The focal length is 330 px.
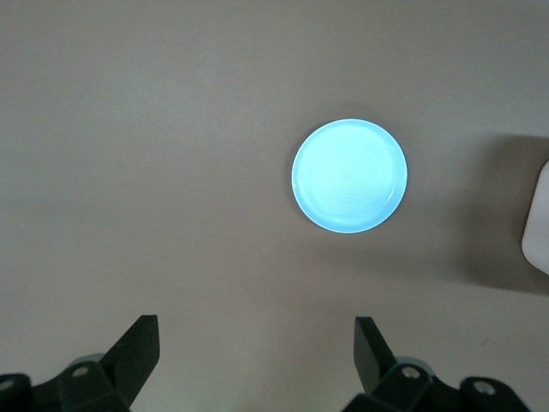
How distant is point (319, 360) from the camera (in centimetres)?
62.3

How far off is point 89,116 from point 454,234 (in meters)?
0.662

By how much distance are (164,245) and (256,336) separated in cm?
24.2

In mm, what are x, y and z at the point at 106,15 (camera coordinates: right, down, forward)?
(-282, -320, 545)

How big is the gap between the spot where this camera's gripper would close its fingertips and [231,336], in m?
0.503

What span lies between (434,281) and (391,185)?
19.1 centimetres

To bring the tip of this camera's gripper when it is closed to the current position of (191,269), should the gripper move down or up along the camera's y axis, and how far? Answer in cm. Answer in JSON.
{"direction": "down", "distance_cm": 4.9}

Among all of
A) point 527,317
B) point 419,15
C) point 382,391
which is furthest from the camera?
point 527,317

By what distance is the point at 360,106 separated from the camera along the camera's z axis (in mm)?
539

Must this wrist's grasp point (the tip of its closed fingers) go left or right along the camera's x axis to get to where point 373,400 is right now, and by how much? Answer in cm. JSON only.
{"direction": "right", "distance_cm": 3.6}

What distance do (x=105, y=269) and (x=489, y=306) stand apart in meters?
0.701

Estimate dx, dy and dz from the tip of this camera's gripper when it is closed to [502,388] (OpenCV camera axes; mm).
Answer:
(75, -11, -69)

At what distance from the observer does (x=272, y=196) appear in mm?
576

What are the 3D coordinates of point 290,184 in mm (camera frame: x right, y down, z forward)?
(22, -42, 571)

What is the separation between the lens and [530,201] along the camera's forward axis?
54.4 cm

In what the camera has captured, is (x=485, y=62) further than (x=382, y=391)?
Yes

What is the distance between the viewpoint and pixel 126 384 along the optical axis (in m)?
0.120

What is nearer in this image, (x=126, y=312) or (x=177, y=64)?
(x=177, y=64)

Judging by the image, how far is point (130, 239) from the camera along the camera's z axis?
0.610 metres

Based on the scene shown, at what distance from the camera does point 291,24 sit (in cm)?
52.6

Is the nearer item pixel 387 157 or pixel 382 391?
pixel 382 391

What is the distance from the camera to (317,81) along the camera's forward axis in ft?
1.763

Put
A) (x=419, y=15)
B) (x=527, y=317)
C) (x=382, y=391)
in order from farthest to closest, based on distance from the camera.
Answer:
(x=527, y=317)
(x=419, y=15)
(x=382, y=391)

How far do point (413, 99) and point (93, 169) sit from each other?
0.562 m

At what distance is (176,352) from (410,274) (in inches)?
18.29

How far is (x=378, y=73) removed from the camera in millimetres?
528

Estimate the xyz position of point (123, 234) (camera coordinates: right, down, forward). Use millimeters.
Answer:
(-284, 46, 610)
